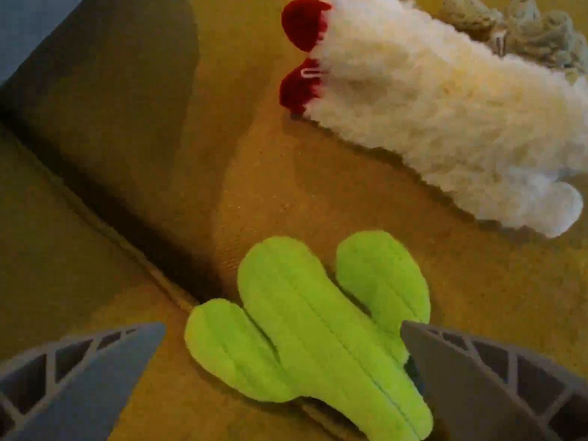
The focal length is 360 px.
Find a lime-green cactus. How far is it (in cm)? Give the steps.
Pixel: (299, 339)
Endpoints: (300, 396), (371, 231)
Apparent size = sqrt((371 - 300)^2 + (396 - 231)^2) = 180 px
Real size: about 7.5 cm
Distance = focal length * real size / apparent size = 360 * 7.5 / 180 = 15.0 cm
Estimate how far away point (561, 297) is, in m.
0.158
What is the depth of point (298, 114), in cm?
20.5
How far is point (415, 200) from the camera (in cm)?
18.0
